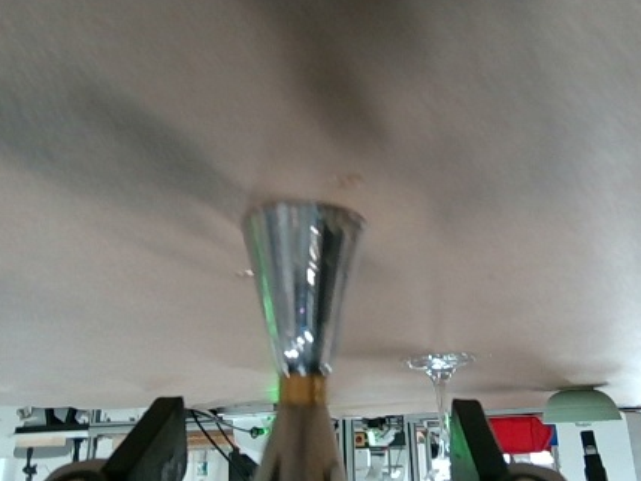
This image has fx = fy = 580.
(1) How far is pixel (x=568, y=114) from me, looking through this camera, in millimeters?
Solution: About 125 millimeters.
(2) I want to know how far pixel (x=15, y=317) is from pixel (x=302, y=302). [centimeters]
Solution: About 20.4 centimeters.
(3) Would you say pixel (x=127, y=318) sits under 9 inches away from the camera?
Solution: No.
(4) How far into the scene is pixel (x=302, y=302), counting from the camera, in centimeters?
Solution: About 17.4 centimeters.
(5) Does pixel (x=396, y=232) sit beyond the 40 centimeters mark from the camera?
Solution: No.
